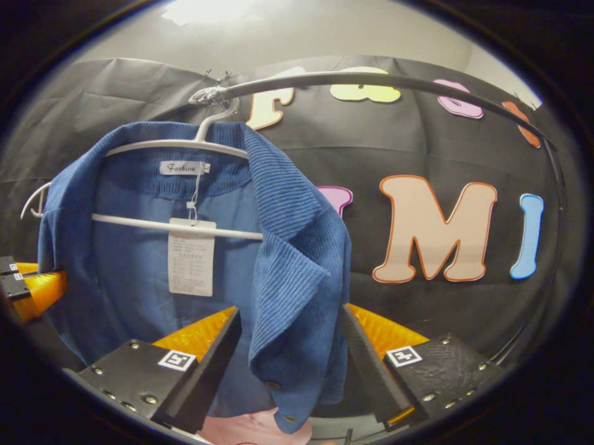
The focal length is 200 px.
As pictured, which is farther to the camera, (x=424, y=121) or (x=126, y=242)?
(x=424, y=121)

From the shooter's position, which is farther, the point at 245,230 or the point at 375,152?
the point at 375,152

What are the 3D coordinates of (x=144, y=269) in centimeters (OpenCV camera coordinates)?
(-15.1, 5.2, 15.0)

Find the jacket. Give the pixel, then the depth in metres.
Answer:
(151, 259), 0.153 metres

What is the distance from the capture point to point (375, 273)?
0.476 metres

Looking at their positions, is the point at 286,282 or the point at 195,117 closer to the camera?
the point at 286,282

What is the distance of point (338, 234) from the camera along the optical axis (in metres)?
0.225

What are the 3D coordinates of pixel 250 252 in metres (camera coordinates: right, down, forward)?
(-0.046, 0.034, 0.192)

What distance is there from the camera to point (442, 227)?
40.2 centimetres

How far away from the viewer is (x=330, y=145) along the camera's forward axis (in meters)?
0.527

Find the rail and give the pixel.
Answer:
(375, 80)

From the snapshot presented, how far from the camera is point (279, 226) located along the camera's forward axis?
163mm

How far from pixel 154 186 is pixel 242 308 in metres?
0.165

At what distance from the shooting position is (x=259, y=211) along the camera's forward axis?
0.540ft

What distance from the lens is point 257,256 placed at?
0.172 meters

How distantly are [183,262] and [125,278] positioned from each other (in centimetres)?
7.2

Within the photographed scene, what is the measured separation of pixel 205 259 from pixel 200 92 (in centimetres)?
21.9

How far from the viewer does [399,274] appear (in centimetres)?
45.3

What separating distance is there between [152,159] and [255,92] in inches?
5.23
